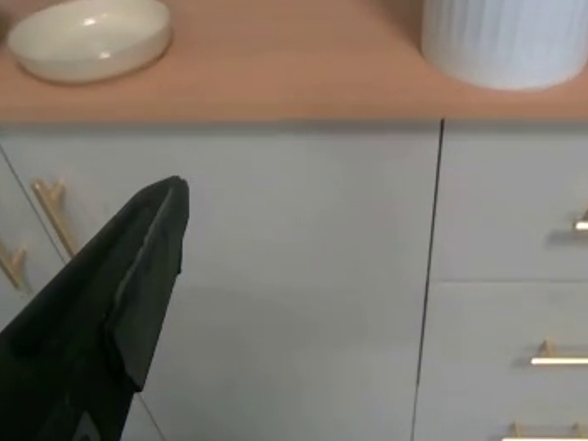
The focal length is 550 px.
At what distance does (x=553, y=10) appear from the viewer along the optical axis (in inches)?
13.86

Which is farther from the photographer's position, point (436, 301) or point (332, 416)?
point (332, 416)

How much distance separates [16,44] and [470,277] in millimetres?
461

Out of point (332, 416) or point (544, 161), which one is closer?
point (544, 161)

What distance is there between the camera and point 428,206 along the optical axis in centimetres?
48.5

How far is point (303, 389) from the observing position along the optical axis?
763mm

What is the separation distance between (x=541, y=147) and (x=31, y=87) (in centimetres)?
41.7

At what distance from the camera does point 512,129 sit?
416 mm

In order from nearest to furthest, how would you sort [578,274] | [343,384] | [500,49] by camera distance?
1. [500,49]
2. [578,274]
3. [343,384]

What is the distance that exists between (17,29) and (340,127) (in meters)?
0.29

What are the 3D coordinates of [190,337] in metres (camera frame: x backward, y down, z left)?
(-0.693, 0.142, 0.123)

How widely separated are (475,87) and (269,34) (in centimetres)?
19.8

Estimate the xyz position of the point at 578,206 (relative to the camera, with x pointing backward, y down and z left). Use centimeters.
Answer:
(-46.7, -1.2, -25.6)

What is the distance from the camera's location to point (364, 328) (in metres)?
0.63

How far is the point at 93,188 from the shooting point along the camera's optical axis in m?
0.52

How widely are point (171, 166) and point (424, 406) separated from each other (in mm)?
498

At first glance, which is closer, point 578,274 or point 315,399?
point 578,274

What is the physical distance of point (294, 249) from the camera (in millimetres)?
545

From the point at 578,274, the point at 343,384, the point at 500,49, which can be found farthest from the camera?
the point at 343,384

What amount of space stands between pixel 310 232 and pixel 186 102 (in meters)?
0.17

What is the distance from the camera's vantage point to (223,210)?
51.7 cm

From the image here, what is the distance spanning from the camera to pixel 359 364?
69.2 cm

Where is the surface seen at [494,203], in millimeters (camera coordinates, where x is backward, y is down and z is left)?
(-474, -15, -179)
